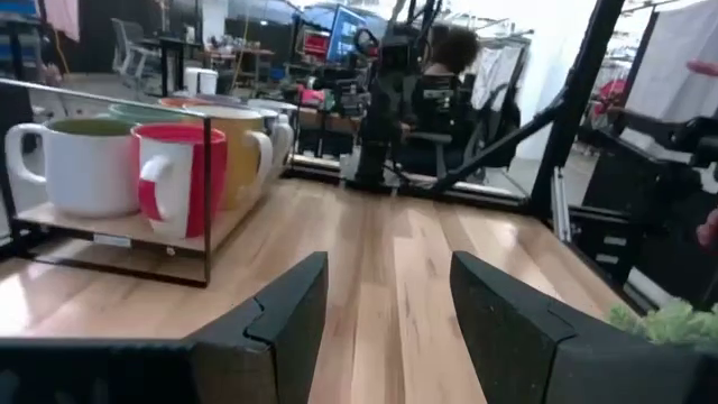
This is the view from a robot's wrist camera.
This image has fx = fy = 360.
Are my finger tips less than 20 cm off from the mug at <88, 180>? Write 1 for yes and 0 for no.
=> 0
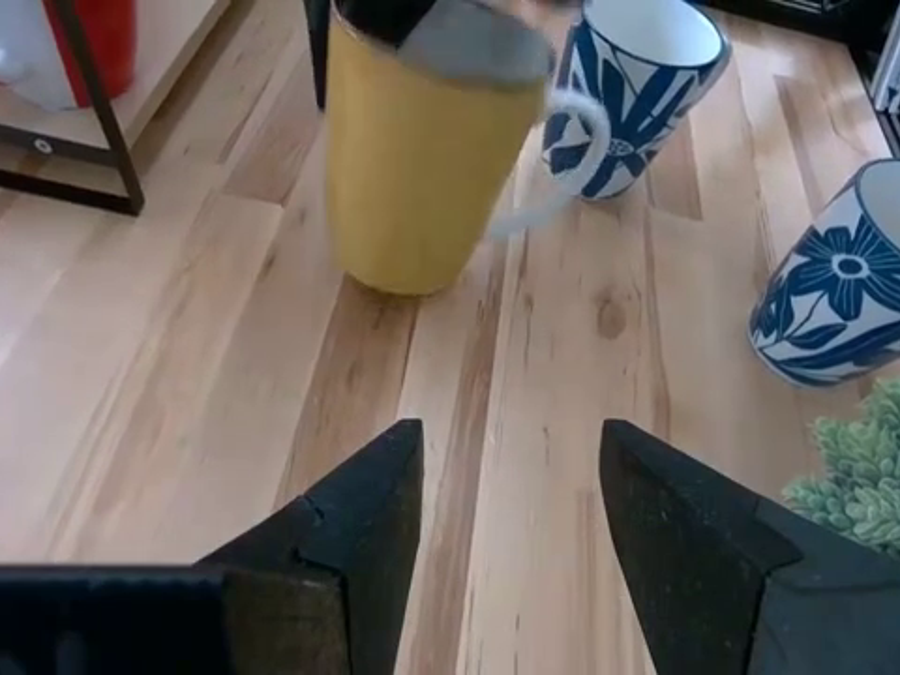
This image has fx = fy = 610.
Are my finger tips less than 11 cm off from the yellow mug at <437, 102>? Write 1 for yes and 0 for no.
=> 0
